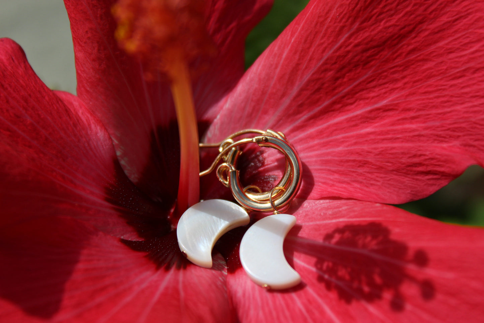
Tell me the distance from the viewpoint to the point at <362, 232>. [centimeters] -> 11.2
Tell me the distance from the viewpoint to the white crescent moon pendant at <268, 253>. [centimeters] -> 11.1
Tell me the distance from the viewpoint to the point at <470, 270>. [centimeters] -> 10.2
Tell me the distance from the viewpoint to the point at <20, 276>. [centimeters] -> 10.1
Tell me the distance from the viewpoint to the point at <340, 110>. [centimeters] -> 12.5
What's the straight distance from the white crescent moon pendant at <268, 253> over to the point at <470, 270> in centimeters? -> 3.4
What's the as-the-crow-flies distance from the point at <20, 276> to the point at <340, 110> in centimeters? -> 6.8
